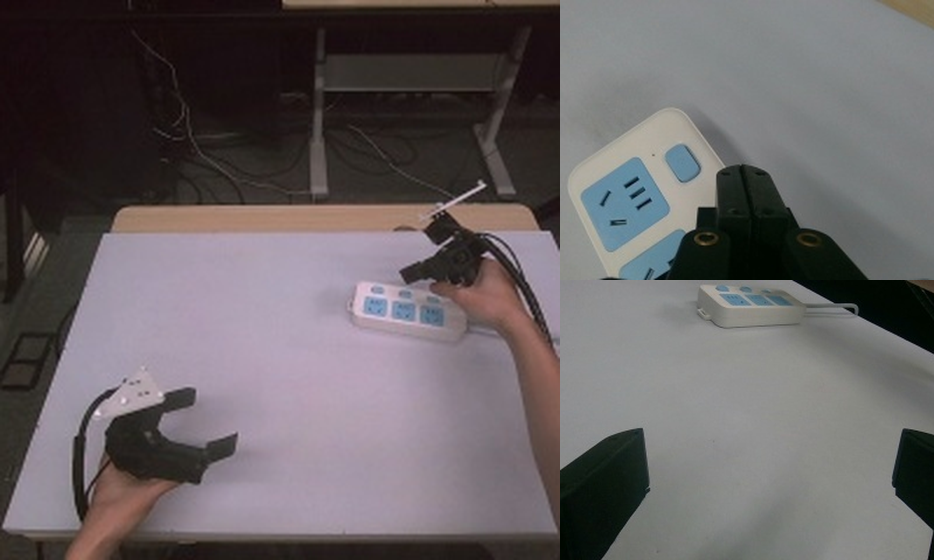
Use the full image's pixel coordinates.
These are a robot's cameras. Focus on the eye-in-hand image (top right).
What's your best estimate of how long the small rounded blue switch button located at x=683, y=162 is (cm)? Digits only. 1.8
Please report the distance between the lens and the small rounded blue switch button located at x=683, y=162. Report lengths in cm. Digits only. 14.1
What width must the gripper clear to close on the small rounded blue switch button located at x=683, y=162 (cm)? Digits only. 1.2
